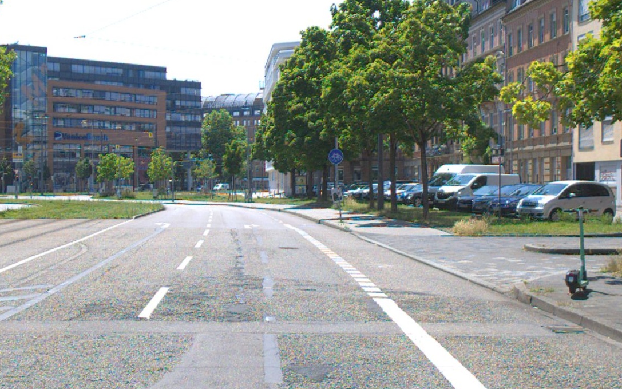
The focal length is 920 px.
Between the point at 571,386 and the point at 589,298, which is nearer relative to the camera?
the point at 571,386

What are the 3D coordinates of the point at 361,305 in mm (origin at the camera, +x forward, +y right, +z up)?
(12147, 663, -1378)

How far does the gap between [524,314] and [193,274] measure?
6067 millimetres

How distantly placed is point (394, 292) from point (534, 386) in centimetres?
628

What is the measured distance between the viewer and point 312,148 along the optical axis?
65202 mm

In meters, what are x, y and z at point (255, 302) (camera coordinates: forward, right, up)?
(12.20, -0.74, -1.36)

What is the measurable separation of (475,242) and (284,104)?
46708mm

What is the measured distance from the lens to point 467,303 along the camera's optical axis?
12.7 metres

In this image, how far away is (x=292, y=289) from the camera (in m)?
13.7

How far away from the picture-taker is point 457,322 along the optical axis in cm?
1062

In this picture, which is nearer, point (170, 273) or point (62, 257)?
point (170, 273)

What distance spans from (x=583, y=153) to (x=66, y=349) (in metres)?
58.8

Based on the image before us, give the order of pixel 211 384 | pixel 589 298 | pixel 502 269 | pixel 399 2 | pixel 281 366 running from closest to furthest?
pixel 211 384 → pixel 281 366 → pixel 589 298 → pixel 502 269 → pixel 399 2

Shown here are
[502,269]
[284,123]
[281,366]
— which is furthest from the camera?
[284,123]

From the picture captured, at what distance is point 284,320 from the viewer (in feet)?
34.7

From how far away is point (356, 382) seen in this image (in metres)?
7.35

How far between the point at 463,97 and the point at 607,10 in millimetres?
21594

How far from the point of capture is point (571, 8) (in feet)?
212

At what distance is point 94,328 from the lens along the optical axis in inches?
388

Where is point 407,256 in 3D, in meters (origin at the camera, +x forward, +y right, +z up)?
(20.54, 2.13, -1.30)

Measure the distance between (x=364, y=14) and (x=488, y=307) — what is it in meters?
33.2

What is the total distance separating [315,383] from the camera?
7244mm

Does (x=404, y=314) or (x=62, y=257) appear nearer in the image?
(x=404, y=314)
